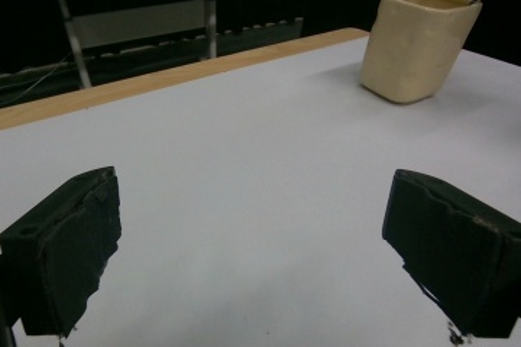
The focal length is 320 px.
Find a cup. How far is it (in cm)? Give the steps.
Position in the image: (418, 49)
Edge pixels: (375, 21), (454, 60)
Size in pixels = sqrt((454 - 375)^2 + (60 - 21)^2) = 88 px
Actual size: about 10.4 cm
Distance = focal length * actual size / size in pixels = 320 * 10.4 / 88 = 37.8 cm
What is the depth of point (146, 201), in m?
0.265
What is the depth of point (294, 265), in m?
0.221
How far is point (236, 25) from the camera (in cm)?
240.3
